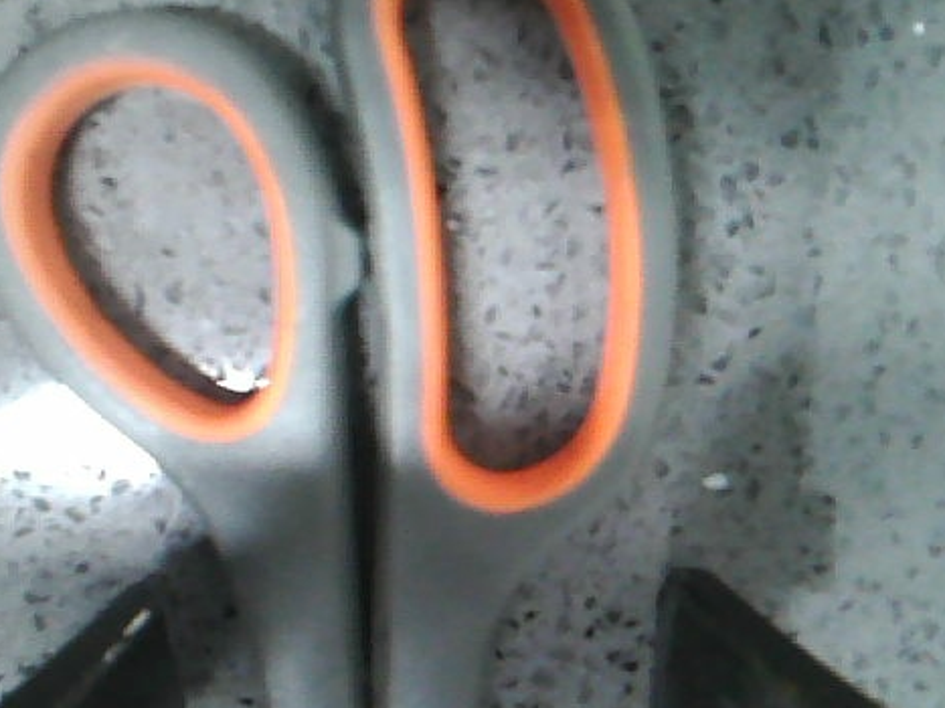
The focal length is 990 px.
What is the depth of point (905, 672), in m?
0.129
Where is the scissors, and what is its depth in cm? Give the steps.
Position in the image: (375, 628)
Edge pixels: (181, 486), (673, 231)
Size in the image = √((673 − 181)² + (486 − 231)²) = 554 px
Actual size ≈ 6.3 cm
Distance from the camera = focal length × actual size / size in the image = 990 × 6.3 / 554 = 11.3 cm
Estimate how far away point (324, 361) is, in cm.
11.2
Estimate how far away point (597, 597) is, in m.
0.128
